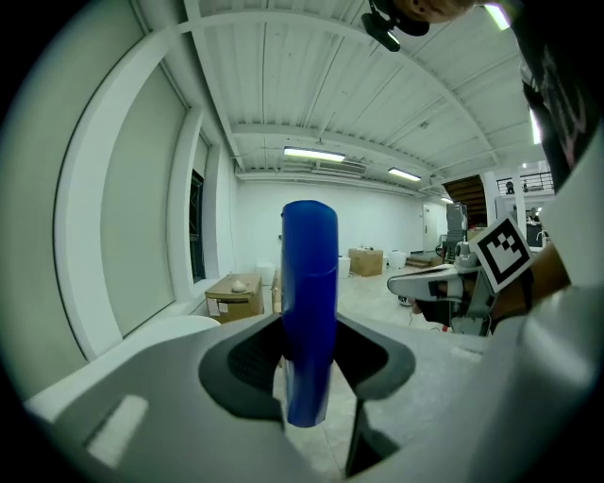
If I'm looking through this camera, how far away is the surface at [417, 324]? Use m. A rough figure will do. -> 1.2
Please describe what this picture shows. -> A gripper holds an upright object inside a spacious white room with cardboard boxes, ceiling lights and a black-and-white square marker on the right.
Of the point at [310, 321] and the surface at [243, 143], which one is farther from the camera? -> surface at [243, 143]
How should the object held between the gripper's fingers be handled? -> Keep a steady, gentle grip on its sides and hold it upright so that it does not slip.
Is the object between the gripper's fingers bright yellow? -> No, it is blue.
